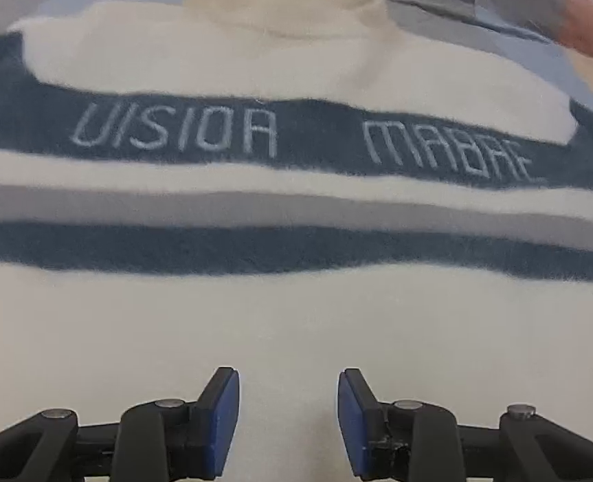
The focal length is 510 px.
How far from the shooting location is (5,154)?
0.264m

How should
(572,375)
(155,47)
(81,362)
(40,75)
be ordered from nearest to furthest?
(81,362), (572,375), (40,75), (155,47)

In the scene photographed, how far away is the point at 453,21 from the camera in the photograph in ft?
2.102

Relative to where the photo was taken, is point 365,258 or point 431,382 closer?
point 431,382

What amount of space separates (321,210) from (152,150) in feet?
0.348

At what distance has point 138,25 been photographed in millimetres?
400

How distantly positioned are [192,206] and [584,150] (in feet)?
1.101

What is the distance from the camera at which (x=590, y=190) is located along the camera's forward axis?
324mm

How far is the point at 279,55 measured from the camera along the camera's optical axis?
398mm

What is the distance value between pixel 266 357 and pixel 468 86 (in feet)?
1.103

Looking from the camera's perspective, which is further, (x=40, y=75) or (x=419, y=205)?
(x=40, y=75)

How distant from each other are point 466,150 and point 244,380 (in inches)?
9.40

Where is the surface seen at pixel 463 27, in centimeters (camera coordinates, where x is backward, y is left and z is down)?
(-63.8, -22.9, -29.5)

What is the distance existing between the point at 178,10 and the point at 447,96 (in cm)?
25.4

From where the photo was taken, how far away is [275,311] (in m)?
0.214

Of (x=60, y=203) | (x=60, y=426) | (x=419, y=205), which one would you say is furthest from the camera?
(x=419, y=205)

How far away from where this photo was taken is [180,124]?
0.316 m

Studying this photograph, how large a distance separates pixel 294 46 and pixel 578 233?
269 mm

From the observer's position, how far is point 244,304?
0.214m

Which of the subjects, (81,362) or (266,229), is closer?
(81,362)

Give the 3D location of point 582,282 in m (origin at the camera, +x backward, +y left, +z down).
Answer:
(-0.257, -0.161, 0.022)

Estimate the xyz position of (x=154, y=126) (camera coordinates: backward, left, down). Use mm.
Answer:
(-309, 89, -72)

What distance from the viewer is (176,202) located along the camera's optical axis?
0.841 feet
